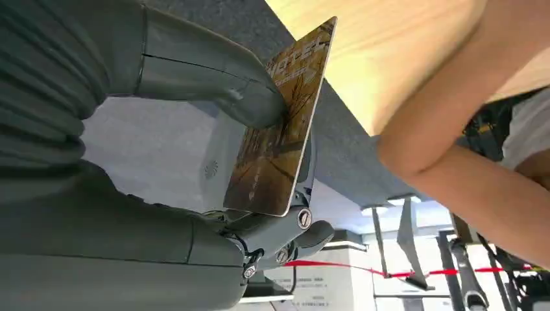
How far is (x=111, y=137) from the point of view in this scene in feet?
6.225

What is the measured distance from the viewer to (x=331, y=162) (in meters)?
2.569

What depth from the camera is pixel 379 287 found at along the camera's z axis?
17.443ft

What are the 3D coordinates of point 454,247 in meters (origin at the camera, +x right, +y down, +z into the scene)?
(1.056, 0.528, 1.636)

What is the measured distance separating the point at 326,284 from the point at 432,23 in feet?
18.247

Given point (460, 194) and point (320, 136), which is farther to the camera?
point (320, 136)

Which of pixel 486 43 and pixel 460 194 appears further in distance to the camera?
pixel 460 194

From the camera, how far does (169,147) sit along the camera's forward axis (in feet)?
6.812

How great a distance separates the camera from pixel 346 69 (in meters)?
0.369

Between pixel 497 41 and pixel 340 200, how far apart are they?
3.500m

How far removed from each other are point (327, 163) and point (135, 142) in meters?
1.604

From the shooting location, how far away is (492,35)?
0.295m

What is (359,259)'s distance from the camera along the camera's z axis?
5.409 m

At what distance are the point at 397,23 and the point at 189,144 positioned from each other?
1927mm

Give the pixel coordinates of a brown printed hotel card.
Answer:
(279,136)

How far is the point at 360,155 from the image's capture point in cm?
245.7

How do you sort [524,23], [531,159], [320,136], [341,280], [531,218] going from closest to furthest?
[524,23], [531,218], [531,159], [320,136], [341,280]

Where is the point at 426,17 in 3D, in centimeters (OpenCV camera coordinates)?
(16.3, -15.1, 30.1)
